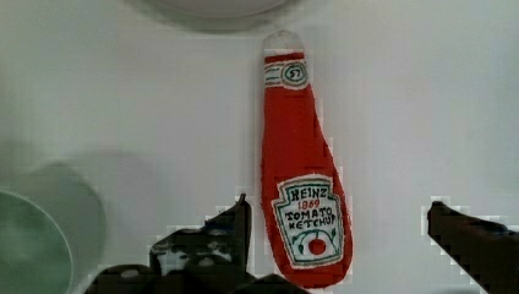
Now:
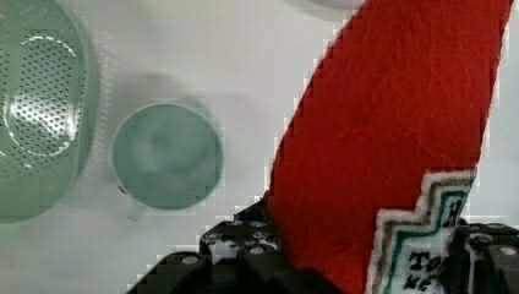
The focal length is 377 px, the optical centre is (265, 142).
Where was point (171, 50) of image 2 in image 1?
out of view
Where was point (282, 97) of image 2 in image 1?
[406, 14]
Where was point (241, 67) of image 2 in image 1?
out of view
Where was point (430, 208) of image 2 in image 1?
moved
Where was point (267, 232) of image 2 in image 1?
on the gripper
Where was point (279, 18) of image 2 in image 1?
out of view
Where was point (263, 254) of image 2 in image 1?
on the gripper
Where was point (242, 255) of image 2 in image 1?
on the gripper
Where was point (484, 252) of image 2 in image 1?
on the gripper
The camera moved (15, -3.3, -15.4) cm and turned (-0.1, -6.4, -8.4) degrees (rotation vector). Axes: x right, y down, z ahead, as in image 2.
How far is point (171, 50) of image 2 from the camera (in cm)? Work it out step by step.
Match in image 1: out of view, so can't triangulate
Depth ≈ 47.4 cm
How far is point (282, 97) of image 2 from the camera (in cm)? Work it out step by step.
Match in image 1: (406, 14)
Lens distortion: small
With the camera's turn undone = (406, 14) rotated by (0.1, 6.4, 8.4) degrees = (475, 33)
Disparity in x = 475 − 282 = 193 px
Pixels from centre = 475 − 265 = 210 px
Depth = (focal length × move right − pixels from centre × move ahead) / disparity = (377 × 15 − 210 × (-15.4)) / 193 = (5655 − (-3234)) / 193 = 8889 / 193 = 46.1 cm
